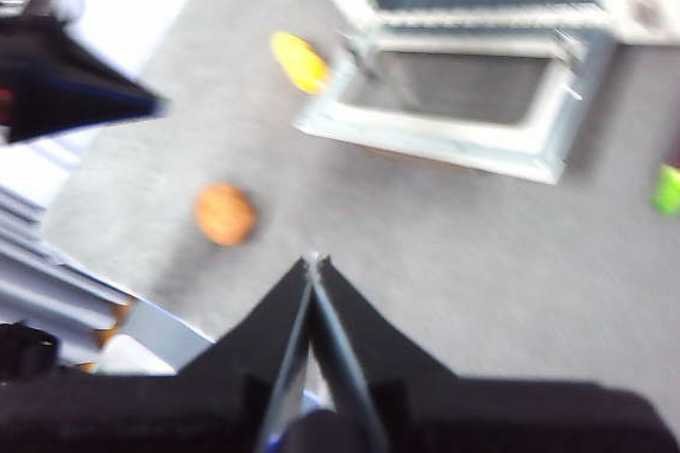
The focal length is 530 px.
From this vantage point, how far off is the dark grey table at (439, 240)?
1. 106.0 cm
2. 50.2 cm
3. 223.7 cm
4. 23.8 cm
2
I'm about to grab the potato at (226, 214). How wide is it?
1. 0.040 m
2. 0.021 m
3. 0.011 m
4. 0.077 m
4
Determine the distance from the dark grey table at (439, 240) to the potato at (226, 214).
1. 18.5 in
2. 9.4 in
2
